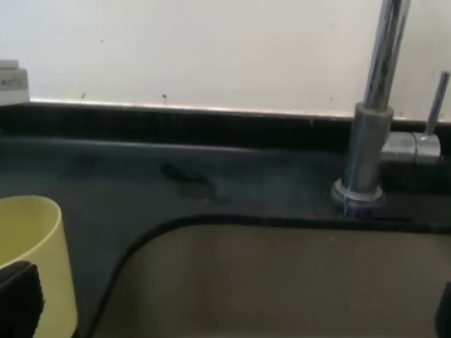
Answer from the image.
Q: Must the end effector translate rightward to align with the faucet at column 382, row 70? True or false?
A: True.
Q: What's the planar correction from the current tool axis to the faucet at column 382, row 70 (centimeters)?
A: Right 12.7 cm, then down 4.0 cm.
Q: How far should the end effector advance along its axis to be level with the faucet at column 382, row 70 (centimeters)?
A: Roughly 30.2 cm.
